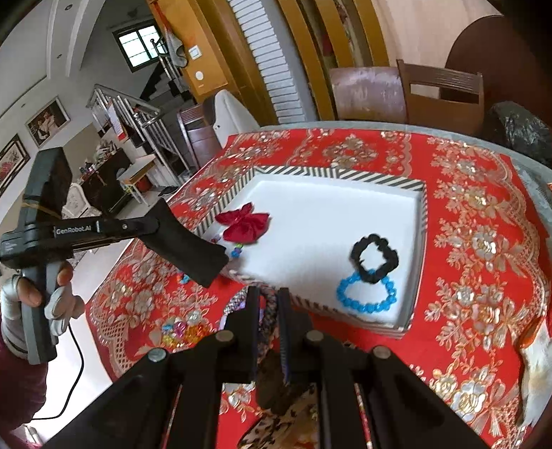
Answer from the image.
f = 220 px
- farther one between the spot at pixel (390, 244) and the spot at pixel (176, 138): The spot at pixel (176, 138).
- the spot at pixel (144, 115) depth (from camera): 1.87 metres.
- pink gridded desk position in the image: Not found.
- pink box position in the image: Pink box not found.
